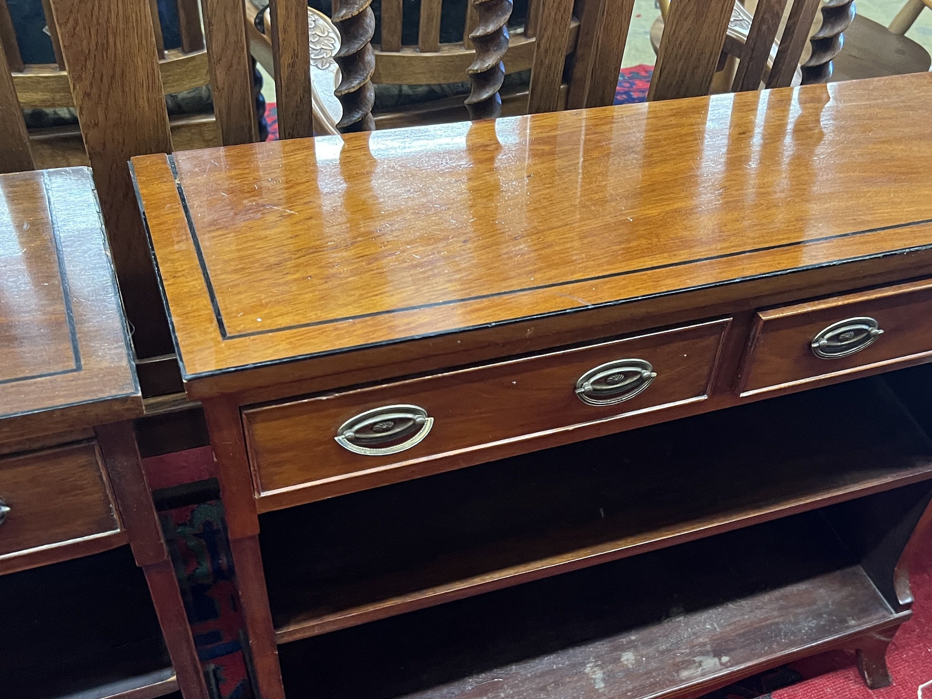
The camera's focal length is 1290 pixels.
<question>I'd like the distance from the camera to the lower shelf seen at (567, 651). Report lengths in feet. No need to be exact.</question>
<answer>Approximately 6 feet.</answer>
<question>Is the open shelf seen at (585, 504) nearer to the point the photo was taken from than the polished wooden top seen at (593, 209)? (Y/N)</question>
<answer>N.</answer>
<question>Is point (639, 642) further back in the scene than the drawer front seen at (474, 410)? (Y/N)</question>
<answer>Y.</answer>
<question>What's the z-distance of point (486, 571) from the camera? Report lengths in feet. No need to be exact.</question>
<answer>Approximately 5 feet.</answer>
<question>Which has more distance from the camera: point (33, 340) or point (484, 91)?</question>
<answer>Point (484, 91).</answer>
<question>Between the open shelf seen at (585, 504) and the drawer front seen at (474, 410), how far is it? Report lengths in feet. No need to be exact.</question>
<answer>Approximately 1 foot.</answer>
